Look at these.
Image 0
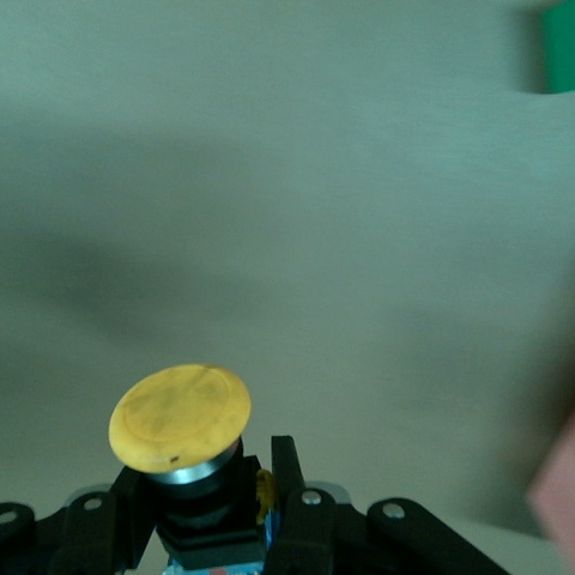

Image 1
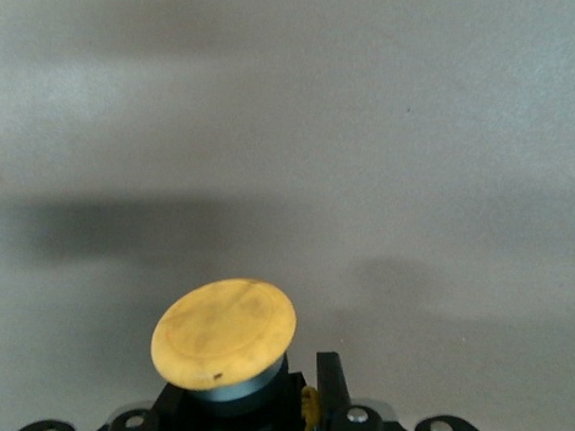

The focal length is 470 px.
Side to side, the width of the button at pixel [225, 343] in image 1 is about 3.9 cm.
